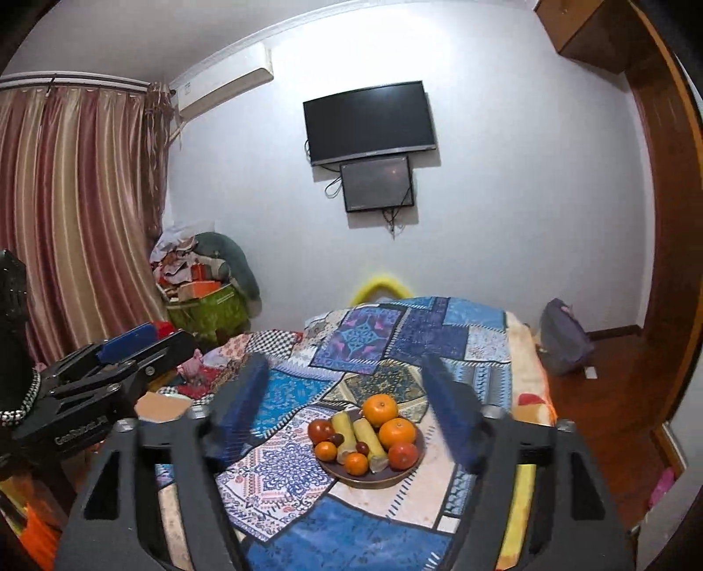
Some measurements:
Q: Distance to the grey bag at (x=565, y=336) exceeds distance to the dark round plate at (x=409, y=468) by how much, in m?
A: 0.82 m
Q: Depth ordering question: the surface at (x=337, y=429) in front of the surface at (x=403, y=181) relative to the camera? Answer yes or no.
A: yes
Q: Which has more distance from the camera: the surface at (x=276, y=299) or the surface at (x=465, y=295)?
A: the surface at (x=276, y=299)
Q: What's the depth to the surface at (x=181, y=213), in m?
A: 1.92 m
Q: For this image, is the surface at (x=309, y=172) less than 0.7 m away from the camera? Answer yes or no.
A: no
